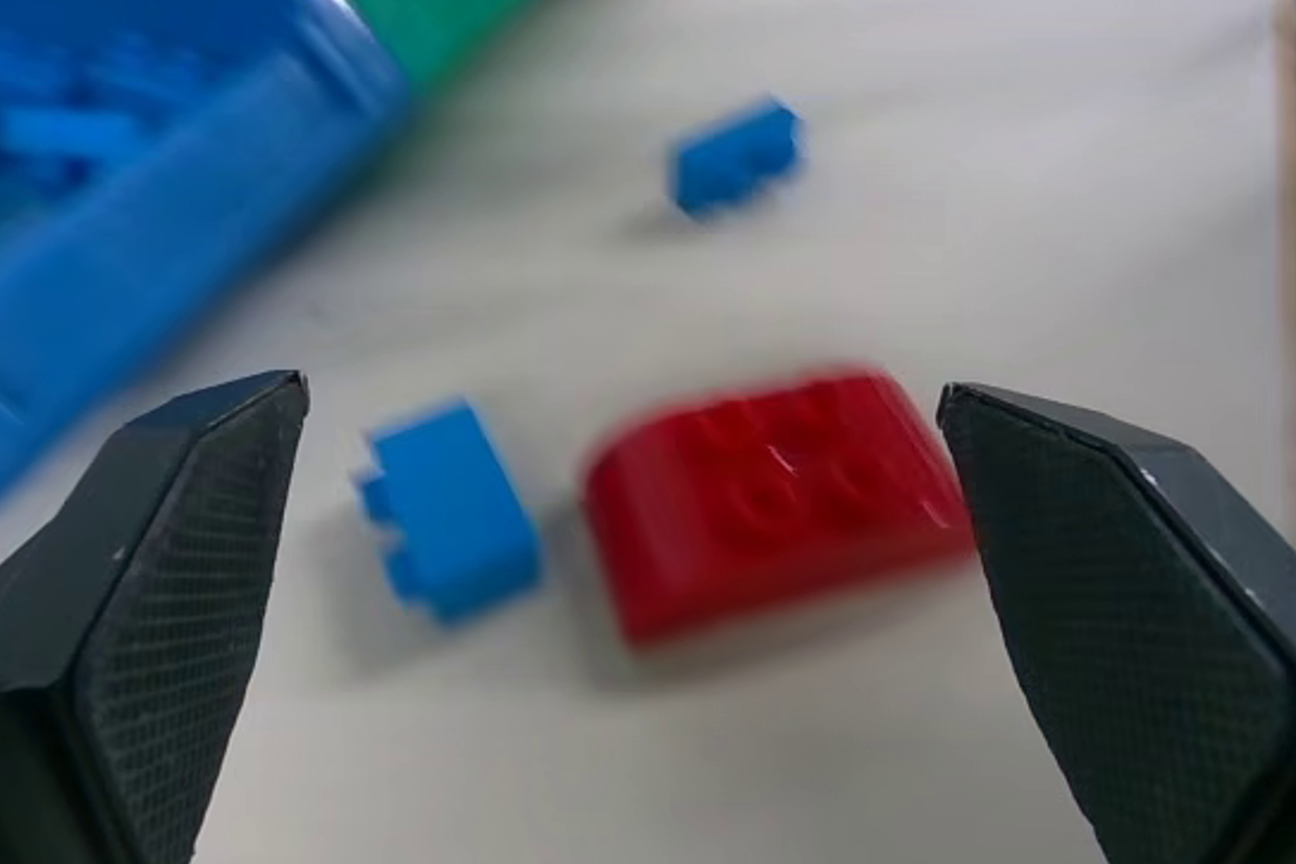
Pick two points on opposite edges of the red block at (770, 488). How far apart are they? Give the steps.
Actual size ≈ 3.3 cm
Endpoints: (743, 394), (801, 596)
Size in the image = √((801 - 743)² + (596 - 394)²) = 210 px
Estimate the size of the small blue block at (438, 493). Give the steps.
Actual size ≈ 3.4 cm
Endpoints: (412, 424), (483, 609)
Size in the image = √((483 - 412)² + (609 - 424)²) = 198 px
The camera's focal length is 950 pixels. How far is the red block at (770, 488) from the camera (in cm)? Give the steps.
Depth = focal length · actual size / size in the image = 950 · 3.3 / 210 = 14.9 cm
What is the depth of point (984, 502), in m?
0.10
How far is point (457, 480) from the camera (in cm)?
15.5
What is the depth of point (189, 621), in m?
0.07
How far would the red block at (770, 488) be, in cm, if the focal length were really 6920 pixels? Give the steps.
Depth = focal length · actual size / size in the image = 6920 · 3.3 / 210 = 108.7 cm
